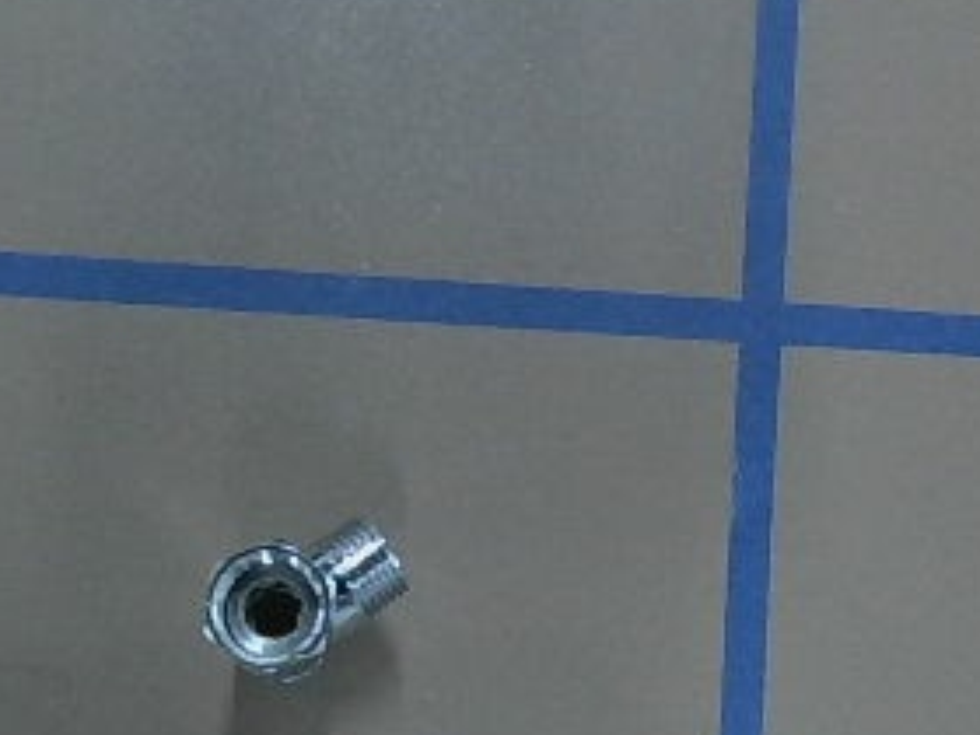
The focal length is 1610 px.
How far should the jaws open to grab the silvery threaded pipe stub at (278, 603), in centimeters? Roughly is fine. 2
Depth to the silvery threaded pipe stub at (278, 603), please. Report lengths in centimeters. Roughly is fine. 33
